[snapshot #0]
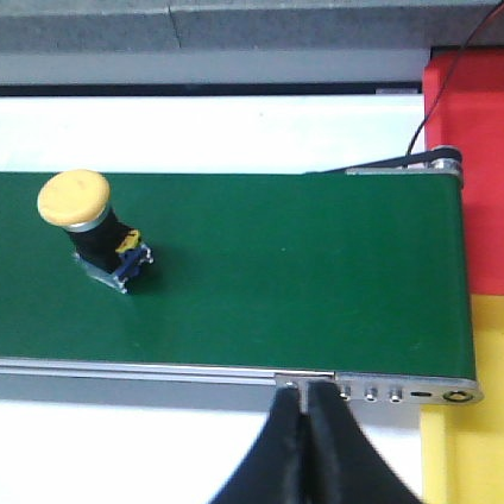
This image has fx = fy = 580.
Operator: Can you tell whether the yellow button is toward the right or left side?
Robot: left
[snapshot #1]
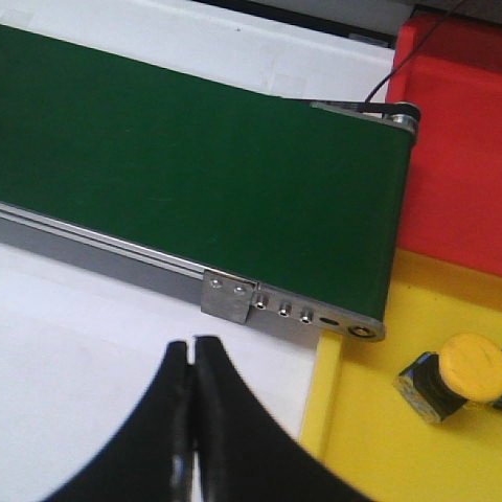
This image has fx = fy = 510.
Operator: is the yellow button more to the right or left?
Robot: right
